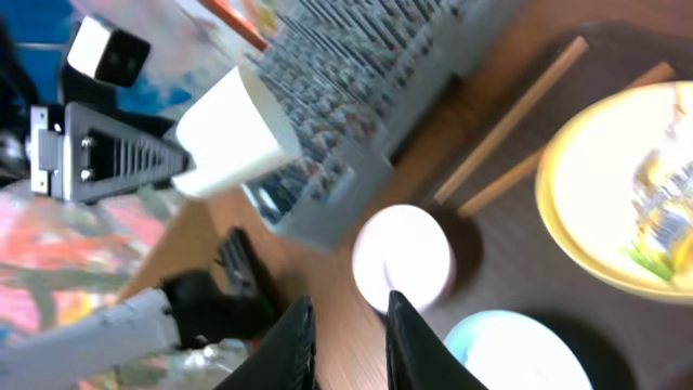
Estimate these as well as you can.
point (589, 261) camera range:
312 millimeters.
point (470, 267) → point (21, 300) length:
1165 millimeters.
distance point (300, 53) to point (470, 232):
527 millimeters.
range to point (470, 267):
383 millimeters.
